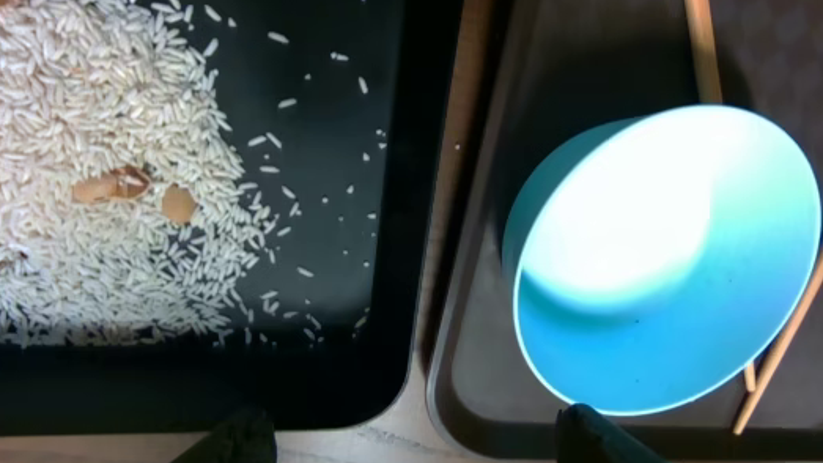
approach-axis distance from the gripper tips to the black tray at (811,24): 15.8 centimeters
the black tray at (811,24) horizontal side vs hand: Right
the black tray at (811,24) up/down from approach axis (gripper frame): 6.4 centimeters up
